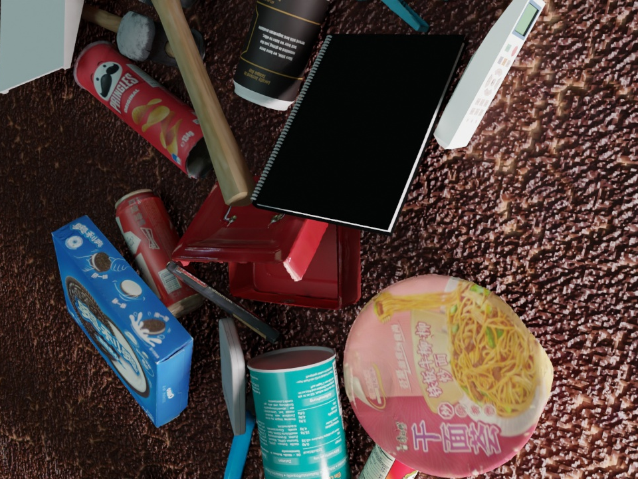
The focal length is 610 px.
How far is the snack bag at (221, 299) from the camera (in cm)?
71.6
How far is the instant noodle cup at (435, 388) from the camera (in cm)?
57.2
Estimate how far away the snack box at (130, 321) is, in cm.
81.3
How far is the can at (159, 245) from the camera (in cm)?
80.3
